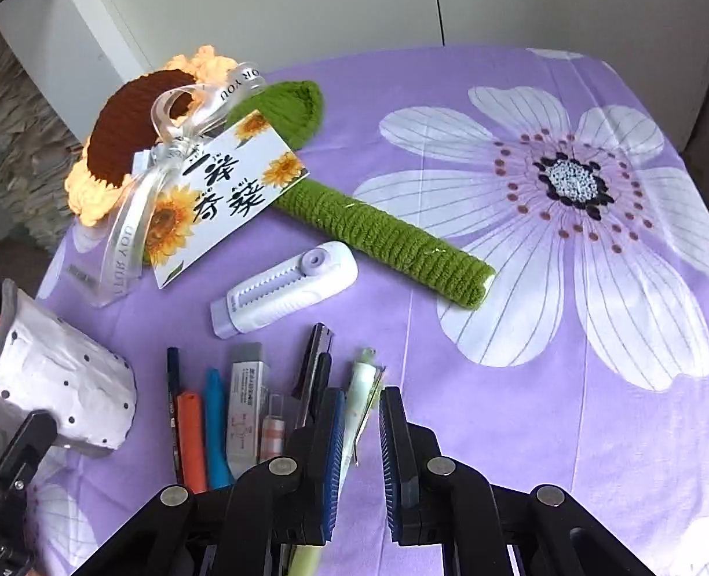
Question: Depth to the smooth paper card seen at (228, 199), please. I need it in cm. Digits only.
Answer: 19.7

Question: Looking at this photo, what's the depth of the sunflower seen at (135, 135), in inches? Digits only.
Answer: 9.3

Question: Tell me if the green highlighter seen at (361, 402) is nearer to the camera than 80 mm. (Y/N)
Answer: N.

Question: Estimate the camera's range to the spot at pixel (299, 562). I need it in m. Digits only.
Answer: 0.111

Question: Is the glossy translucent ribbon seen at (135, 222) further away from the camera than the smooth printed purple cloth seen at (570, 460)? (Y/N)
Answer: Y.

